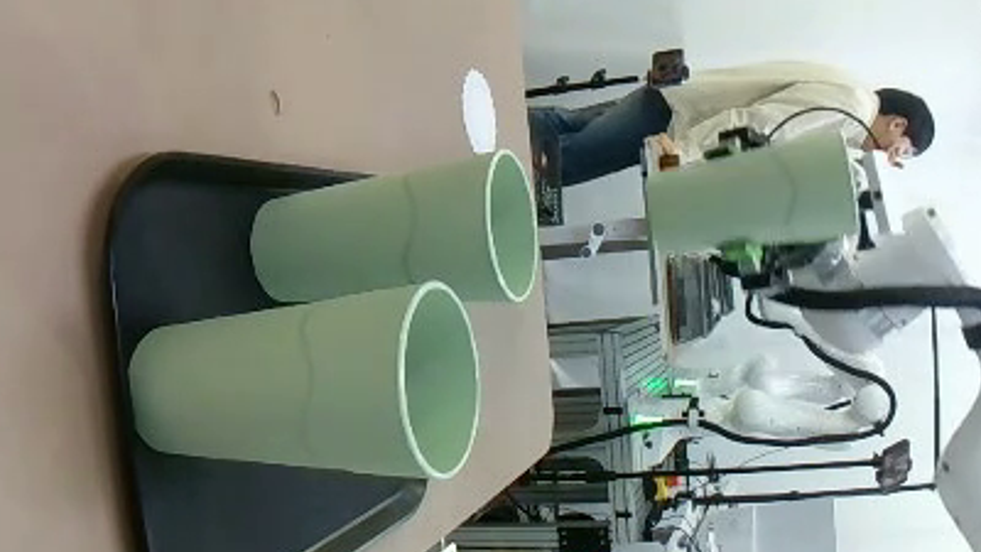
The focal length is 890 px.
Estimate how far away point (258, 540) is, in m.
0.527
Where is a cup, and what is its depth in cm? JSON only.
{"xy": [364, 383], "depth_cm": 35.2}
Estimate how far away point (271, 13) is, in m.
0.566
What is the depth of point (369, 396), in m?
0.352
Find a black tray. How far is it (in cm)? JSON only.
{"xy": [239, 536], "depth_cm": 50.7}
